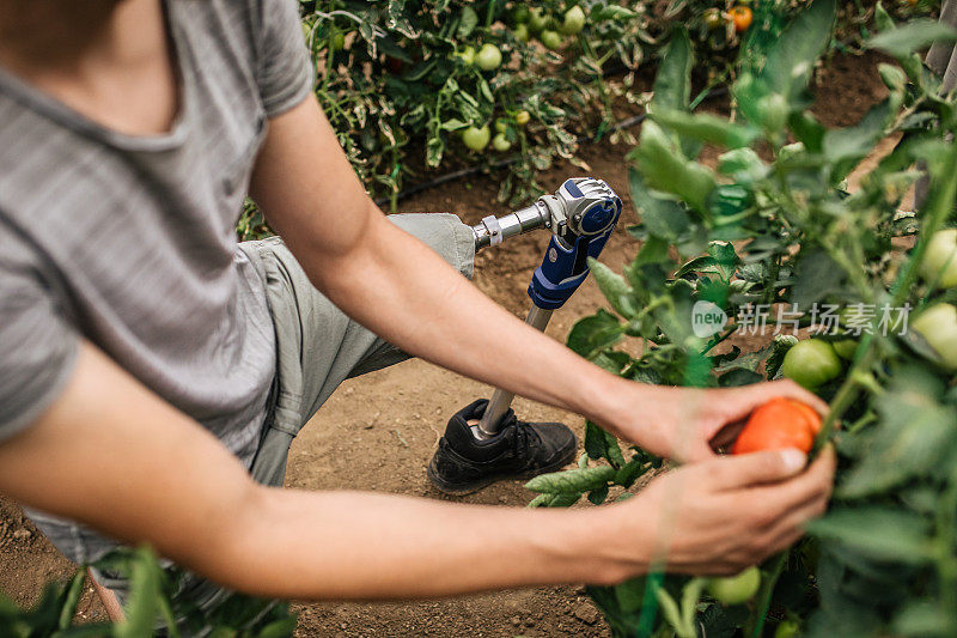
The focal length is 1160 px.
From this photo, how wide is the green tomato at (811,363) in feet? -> Approximately 0.2 ft.
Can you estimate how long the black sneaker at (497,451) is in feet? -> Approximately 0.8 ft.
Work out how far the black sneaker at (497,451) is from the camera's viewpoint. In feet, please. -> Approximately 5.9 ft.
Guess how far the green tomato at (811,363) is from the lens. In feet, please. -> Approximately 3.4 ft.
